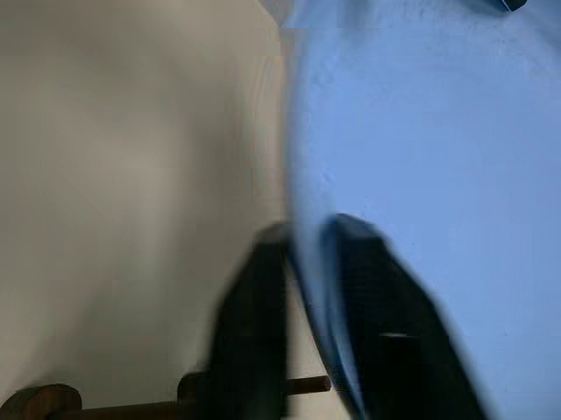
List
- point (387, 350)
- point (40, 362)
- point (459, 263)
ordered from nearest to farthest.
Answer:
point (387, 350), point (459, 263), point (40, 362)

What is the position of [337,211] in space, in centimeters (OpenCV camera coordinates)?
(1.7, 0.0, 9.6)

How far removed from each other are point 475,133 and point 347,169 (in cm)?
7.0

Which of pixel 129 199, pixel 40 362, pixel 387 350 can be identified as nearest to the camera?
pixel 387 350

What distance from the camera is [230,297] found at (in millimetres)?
70

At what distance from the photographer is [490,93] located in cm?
14.8

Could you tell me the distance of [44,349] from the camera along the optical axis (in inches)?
6.19

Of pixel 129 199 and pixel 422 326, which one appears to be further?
pixel 129 199

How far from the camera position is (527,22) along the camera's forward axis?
6.18 inches

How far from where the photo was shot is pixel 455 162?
0.131m

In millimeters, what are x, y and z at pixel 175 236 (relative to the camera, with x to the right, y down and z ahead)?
(-72, 18, 249)

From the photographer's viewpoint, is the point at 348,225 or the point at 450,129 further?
the point at 450,129

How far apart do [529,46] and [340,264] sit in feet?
0.518

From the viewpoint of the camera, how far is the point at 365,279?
0.072 m

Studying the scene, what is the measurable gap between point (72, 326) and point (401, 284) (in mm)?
167

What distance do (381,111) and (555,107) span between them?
0.331 ft

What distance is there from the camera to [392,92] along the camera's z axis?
0.125 m

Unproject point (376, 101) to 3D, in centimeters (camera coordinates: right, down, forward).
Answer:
(3.6, -3.9, 12.2)

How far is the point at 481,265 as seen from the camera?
0.395 feet

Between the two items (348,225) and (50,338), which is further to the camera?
(50,338)

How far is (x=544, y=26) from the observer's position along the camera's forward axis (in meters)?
0.159

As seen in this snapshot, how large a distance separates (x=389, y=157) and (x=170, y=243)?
0.571ft
